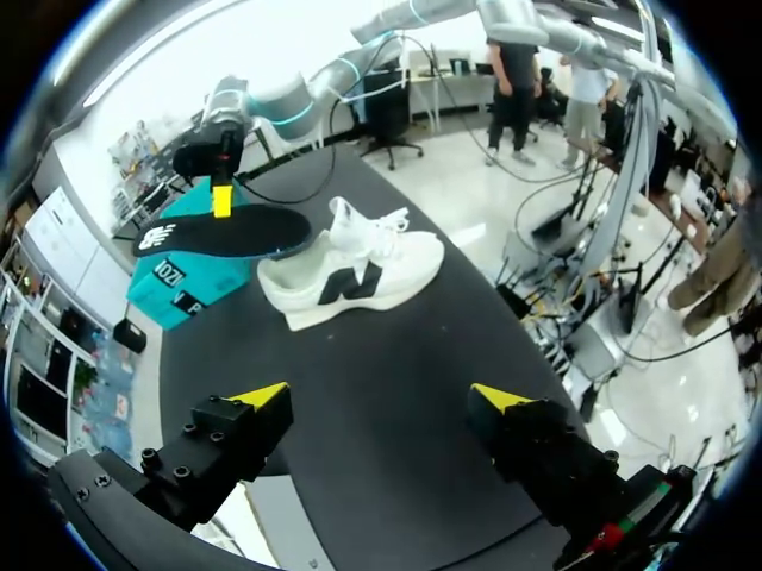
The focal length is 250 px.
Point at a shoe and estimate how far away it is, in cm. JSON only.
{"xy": [369, 264], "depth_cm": 35.8}
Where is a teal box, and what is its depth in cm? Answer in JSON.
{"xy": [175, 284], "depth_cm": 39.2}
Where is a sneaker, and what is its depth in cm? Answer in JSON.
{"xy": [517, 155], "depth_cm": 210.2}
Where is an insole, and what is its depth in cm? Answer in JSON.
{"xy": [260, 231], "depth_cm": 27.2}
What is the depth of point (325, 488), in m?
0.248
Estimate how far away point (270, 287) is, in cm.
33.3
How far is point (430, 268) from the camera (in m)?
0.384
